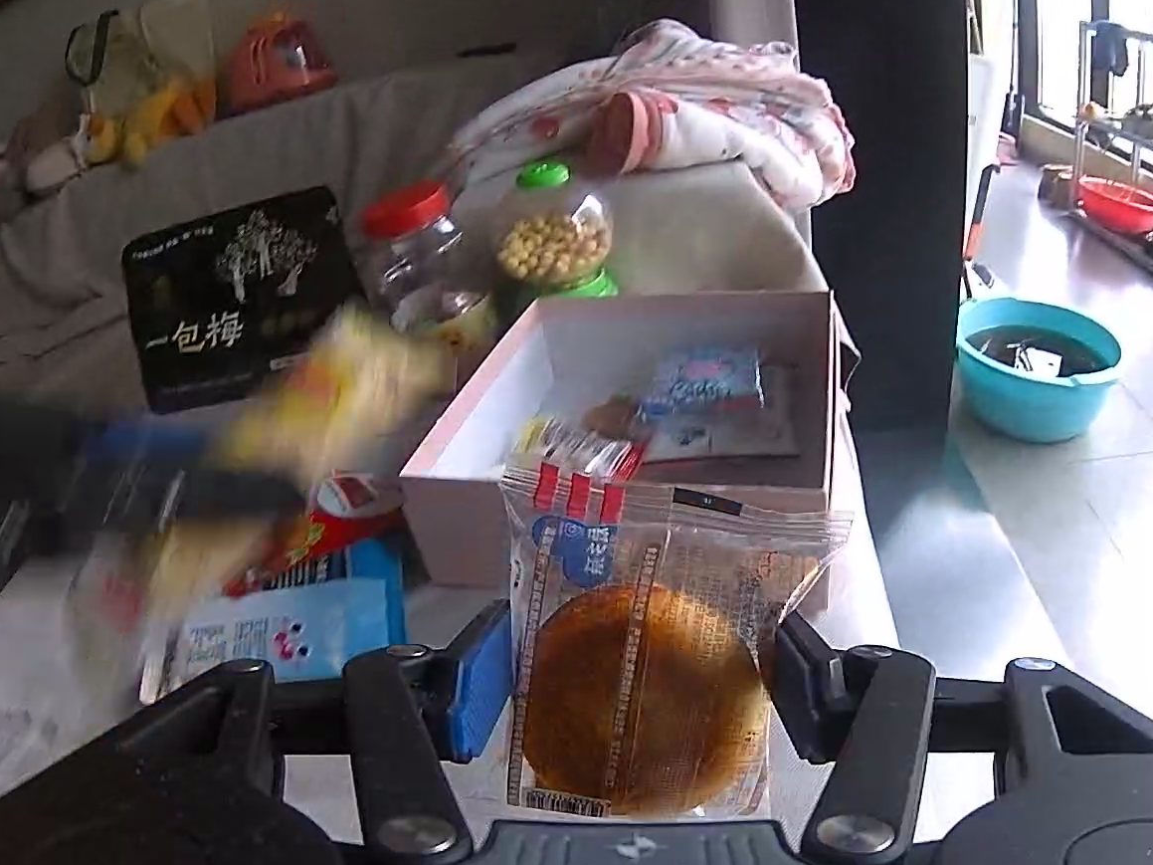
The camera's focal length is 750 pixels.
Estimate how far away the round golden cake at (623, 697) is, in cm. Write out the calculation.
Actual size ≈ 3.9 cm
Endpoints: (529, 686), (765, 715)
Size in pixels = √((765 - 529)² + (715 - 686)²) = 238 px
Distance from the camera = focal length · actual size / size in pixels = 750 · 3.9 / 238 = 12.3 cm
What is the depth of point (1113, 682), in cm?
82.9
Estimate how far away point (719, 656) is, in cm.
11.7
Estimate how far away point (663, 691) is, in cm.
11.4
